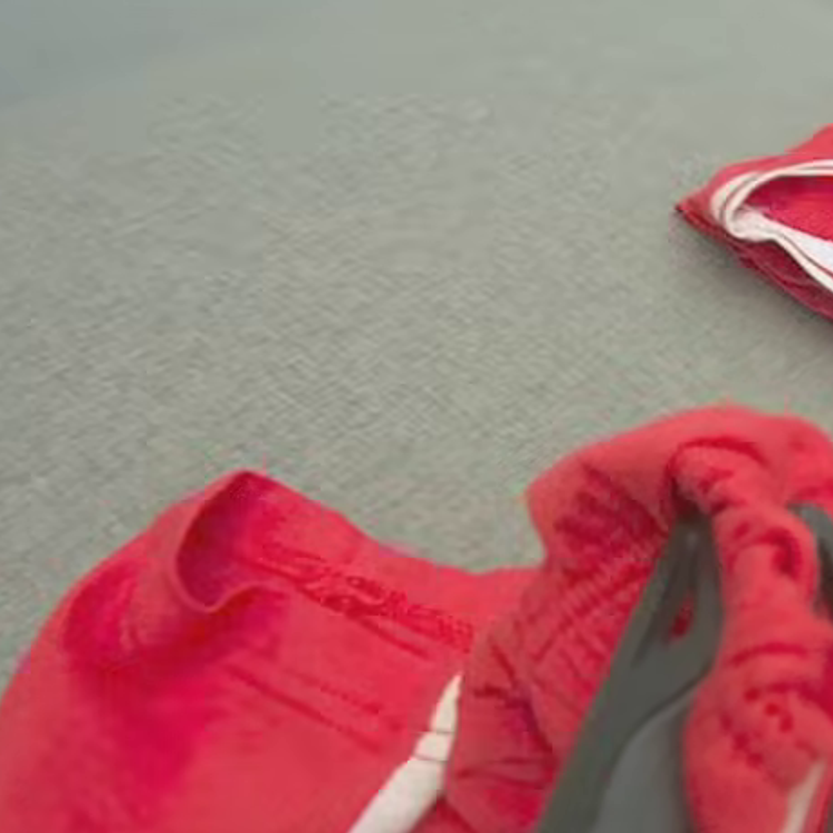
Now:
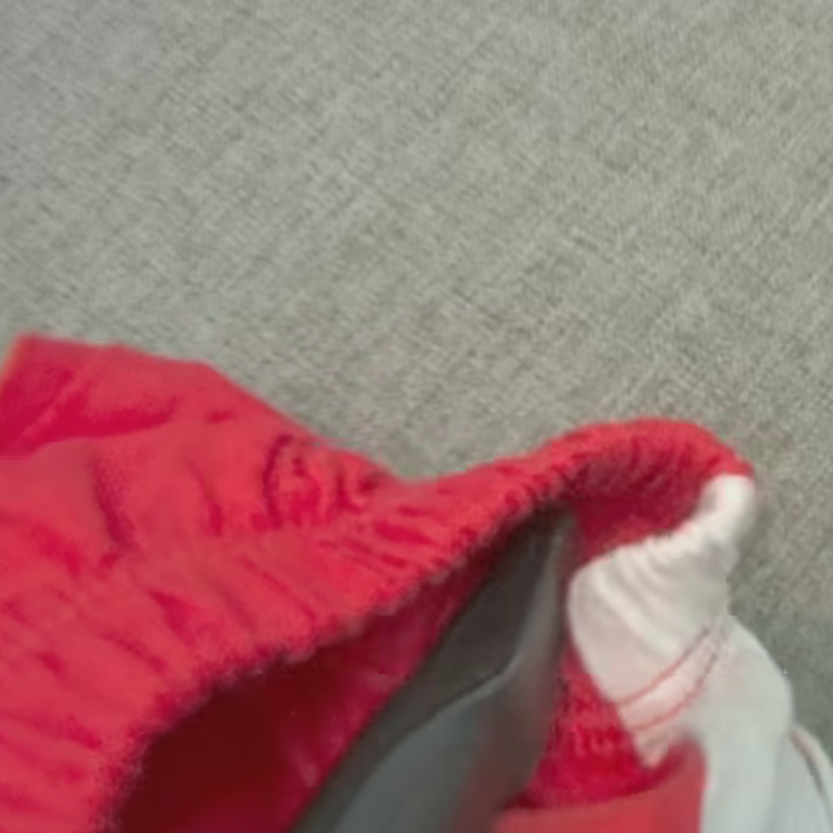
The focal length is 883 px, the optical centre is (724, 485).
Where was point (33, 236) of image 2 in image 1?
out of view
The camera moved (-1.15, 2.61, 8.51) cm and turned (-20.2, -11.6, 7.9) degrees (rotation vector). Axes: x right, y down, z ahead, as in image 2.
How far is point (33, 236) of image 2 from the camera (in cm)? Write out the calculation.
Same point in image 1: out of view, so can't triangulate
Estimated depth ≈ 11.7 cm
